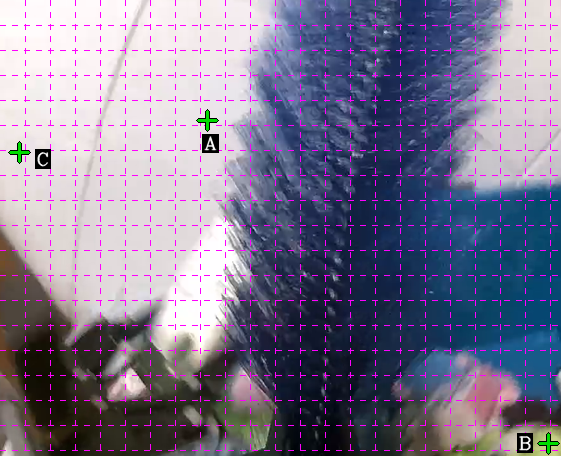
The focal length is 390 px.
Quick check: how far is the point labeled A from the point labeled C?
roughly 48 centimeters

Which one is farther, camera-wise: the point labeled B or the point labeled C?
the point labeled C

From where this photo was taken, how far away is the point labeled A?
roughly 75 centimeters

